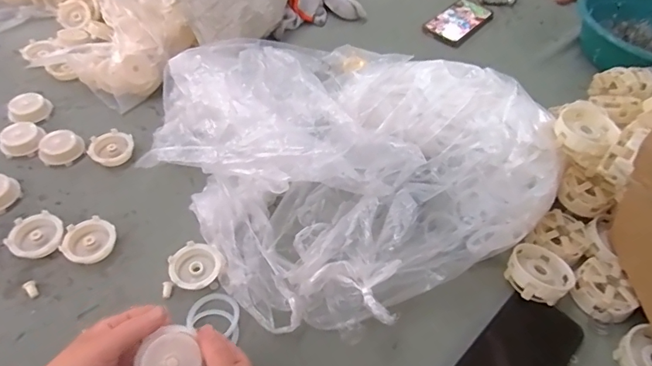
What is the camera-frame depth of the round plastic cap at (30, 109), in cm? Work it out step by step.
Opposite edges: (7, 107), (53, 107)
True span across the view ≈ 6.4 cm
Span in the image = 53 − 7 = 46 px
Focal length ≈ 430 px
Depth = focal length × true span ÷ span in the image = 430 × 6.4 ÷ 46 = 59.8 cm
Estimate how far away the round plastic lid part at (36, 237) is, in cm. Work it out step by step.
Opposite edges: (3, 239), (62, 238)
True span across the view ≈ 6.7 cm
Span in the image = √((62 − 3)² + (239 − 238)²) = 59 px
Depth = focal length × true span ÷ span in the image = 430 × 6.7 ÷ 59 = 48.8 cm
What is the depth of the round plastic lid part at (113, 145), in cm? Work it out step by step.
Opposite edges: (87, 148), (133, 148)
True span across the view ≈ 6.2 cm
Span in the image = 133 − 87 = 46 px
Depth = focal length × true span ÷ span in the image = 430 × 6.2 ÷ 46 = 58.0 cm
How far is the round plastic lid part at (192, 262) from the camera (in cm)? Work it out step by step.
Opposite edges: (168, 261), (224, 262)
True span across the view ≈ 6.3 cm
Span in the image = √((224 − 168)² + (262 − 261)²) = 56 px
Depth = focal length × true span ÷ span in the image = 430 × 6.3 ÷ 56 = 48.4 cm
